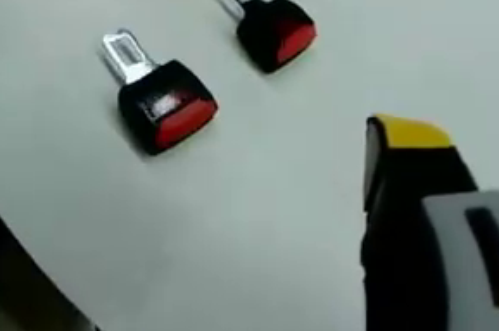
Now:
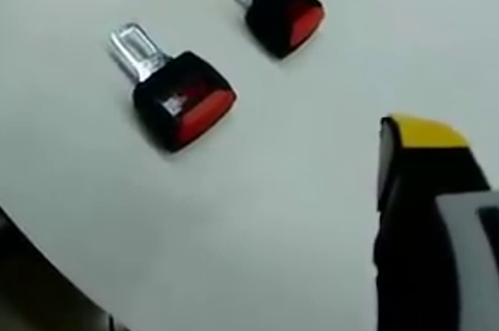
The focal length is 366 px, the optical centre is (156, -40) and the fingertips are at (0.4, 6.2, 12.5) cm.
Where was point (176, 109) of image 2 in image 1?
[158, 114]
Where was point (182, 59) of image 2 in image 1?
[168, 67]
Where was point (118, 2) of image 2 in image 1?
[115, 11]
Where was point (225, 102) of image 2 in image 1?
[206, 112]
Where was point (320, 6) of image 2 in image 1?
[312, 24]
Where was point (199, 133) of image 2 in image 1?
[179, 139]
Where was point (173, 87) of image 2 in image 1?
[157, 92]
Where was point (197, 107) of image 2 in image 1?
[178, 114]
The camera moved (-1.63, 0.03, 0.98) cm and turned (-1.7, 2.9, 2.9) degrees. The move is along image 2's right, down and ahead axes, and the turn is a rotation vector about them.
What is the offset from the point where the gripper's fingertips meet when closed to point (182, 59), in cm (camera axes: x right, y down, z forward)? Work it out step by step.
Match in image 1: (168, 67)
Lens distortion: small
Without the rotation = (168, 67) rotated by (1.7, -2.9, -2.9) degrees = (155, 55)
Shift in x = 155 - 182 = -27 px
Pixels from centre = 155 - 156 = -1 px
Depth = (focal length × move right - pixels from centre × move ahead) / shift = (366 × (-1.63) - (-1) × 0.98) / (-27) = (-596.58 - (-0.98)) / (-27) = -595.6 / (-27) = 22.1 cm
Right of the camera ≈ 1.6 cm
Down from the camera ≈ 6.2 cm
Offset = (right, down, depth) - fingertips = (1.6, 6.2, 22.1) - (0.4, 6.2, 12.5) = (1.2, 0.0, 9.6) cm
If I closed now, would that point be between the fingertips? no
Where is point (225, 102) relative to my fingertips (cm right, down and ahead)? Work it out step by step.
Match in image 1: (206, 112)
Lens distortion: noticeable, but triangulation still works here
Without the rotation = (206, 112) rotated by (1.7, -2.9, -2.9) degrees = (194, 96)
Shift in x = 194 - 225 = -31 px
Pixels from centre = 194 - 156 = 38 px
Depth = (focal length × move right - pixels from centre × move ahead) / shift = (366 × (-1.63) - 38 × 0.98) / (-31) = (-596.58 - 37.24) / (-31) = -633.82 / (-31) = 20.4 cm
Right of the camera ≈ 4.1 cm
Down from the camera ≈ 8.5 cm
Offset = (right, down, depth) - fingertips = (4.1, 8.5, 20.4) - (0.4, 6.2, 12.5) = (3.7, 2.3, 7.9) cm
If I closed now, would that point be between the fingertips? no
